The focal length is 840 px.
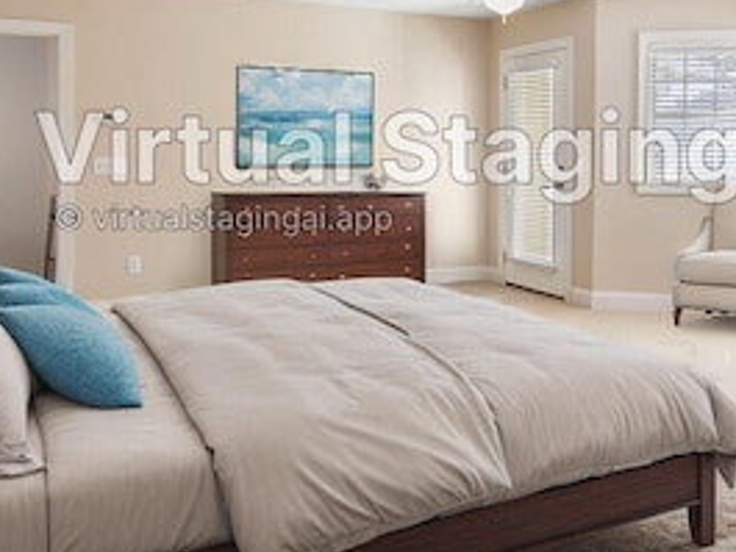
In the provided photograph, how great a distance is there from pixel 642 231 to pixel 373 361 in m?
4.47

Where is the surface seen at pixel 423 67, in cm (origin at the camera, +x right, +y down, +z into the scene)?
(52, -189, 742)

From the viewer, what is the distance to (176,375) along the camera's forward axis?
2.52m

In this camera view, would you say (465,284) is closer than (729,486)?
No

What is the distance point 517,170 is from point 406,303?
170 inches

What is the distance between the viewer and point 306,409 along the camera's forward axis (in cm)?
218

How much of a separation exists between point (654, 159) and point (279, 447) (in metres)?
5.12

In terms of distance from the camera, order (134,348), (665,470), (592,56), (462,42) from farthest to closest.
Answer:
(462,42), (592,56), (134,348), (665,470)

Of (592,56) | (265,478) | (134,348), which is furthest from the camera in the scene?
(592,56)

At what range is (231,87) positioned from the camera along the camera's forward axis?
6790mm

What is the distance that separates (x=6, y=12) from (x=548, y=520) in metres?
5.46

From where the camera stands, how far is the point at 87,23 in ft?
20.8

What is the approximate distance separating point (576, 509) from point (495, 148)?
5621 mm

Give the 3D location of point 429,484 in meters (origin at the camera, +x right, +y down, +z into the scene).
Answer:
(0.16, 0.49, 2.11)

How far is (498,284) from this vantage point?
7.78 meters

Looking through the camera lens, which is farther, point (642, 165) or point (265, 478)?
point (642, 165)

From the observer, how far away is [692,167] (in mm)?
6263

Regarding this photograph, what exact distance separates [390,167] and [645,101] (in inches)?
91.5

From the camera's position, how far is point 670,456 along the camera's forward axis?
2.52 meters

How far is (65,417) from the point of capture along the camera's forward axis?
2.28 m

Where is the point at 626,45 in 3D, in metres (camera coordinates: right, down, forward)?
(2.05, -1.82, 6.28)

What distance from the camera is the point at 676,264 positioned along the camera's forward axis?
580 centimetres

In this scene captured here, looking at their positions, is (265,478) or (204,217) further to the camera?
(204,217)
